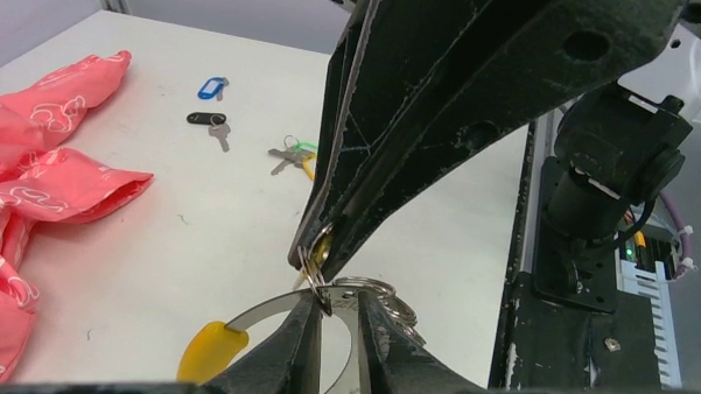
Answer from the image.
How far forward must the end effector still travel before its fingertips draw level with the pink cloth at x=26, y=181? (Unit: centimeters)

21.1

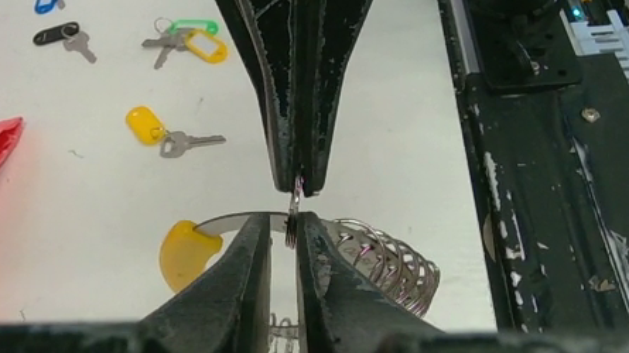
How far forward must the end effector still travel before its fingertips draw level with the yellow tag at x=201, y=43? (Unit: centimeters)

31.9

